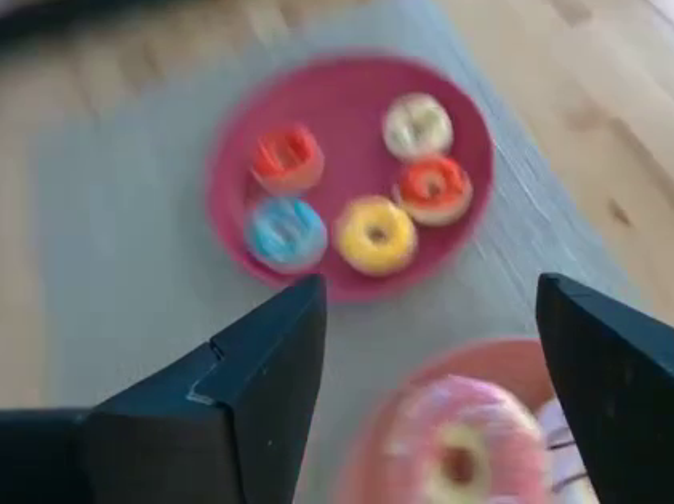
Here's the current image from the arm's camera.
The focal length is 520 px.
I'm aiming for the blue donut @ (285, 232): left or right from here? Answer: Left
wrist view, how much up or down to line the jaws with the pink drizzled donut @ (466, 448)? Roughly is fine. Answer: Down: 137 mm
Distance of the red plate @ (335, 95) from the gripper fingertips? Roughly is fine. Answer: 322 mm
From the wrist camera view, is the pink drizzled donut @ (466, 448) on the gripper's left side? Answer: No
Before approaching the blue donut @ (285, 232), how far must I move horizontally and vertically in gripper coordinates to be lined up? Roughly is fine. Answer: Left: 82 mm, then down: 75 mm
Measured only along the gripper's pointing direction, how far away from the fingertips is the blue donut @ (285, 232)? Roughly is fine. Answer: 221 mm
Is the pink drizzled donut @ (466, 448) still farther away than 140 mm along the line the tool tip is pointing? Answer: No
